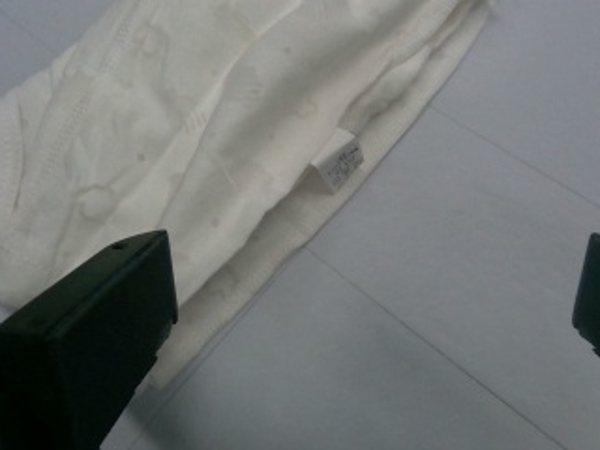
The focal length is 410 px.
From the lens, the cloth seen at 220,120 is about 14.5 cm away.
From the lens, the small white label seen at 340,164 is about 16.3 cm away.
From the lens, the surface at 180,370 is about 15.4 cm away.
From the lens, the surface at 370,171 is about 18.0 cm away.
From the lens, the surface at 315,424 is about 14.4 cm away.
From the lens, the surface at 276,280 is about 16.6 cm away.
